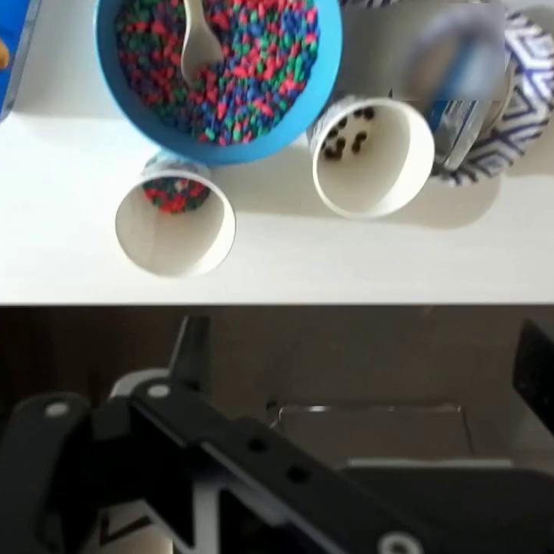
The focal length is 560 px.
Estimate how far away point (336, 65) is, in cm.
41.4
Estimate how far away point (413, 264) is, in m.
0.585
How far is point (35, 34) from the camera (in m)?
0.441
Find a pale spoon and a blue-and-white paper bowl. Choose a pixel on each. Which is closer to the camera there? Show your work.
Pale spoon: pixel (201, 49), depth ≈ 43.0 cm
Blue-and-white paper bowl: pixel (535, 84), depth ≈ 48.2 cm
Depths: 43.0 < 48.2
Closer to the camera: pale spoon
